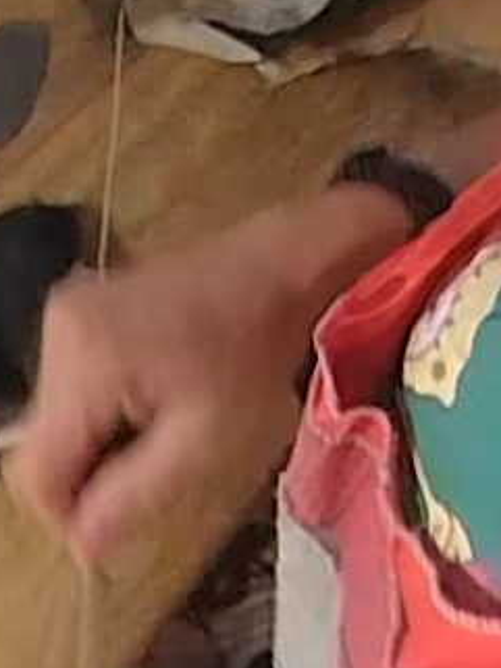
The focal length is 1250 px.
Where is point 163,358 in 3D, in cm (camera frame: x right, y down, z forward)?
(-2.9, 0.8, 41.8)

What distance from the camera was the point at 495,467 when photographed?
31.6 cm

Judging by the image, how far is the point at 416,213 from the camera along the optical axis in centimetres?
46.1

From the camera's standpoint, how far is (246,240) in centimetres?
46.2

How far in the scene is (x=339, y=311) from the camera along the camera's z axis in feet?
1.174

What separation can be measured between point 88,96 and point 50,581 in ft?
0.854

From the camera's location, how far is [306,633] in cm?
39.2

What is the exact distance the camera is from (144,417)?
16.73 inches

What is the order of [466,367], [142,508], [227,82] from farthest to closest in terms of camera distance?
[227,82] > [142,508] > [466,367]

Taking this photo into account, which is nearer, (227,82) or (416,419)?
(416,419)

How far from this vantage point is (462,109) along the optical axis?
66.4 centimetres

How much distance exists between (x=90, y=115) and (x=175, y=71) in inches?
2.13

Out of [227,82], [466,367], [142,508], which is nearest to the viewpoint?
[466,367]

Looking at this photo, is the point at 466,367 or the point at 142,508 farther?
the point at 142,508

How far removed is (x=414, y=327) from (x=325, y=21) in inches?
13.38

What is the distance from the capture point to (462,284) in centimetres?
34.7

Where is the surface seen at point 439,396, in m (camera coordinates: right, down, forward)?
(0.049, 0.016, 0.338)

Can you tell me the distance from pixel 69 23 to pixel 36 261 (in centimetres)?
16.2

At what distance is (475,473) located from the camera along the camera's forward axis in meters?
0.321

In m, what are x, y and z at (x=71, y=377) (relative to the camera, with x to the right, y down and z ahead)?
(-0.058, 0.014, 0.413)

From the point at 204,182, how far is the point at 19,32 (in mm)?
139

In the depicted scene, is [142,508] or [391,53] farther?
[391,53]

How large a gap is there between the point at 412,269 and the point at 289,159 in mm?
305
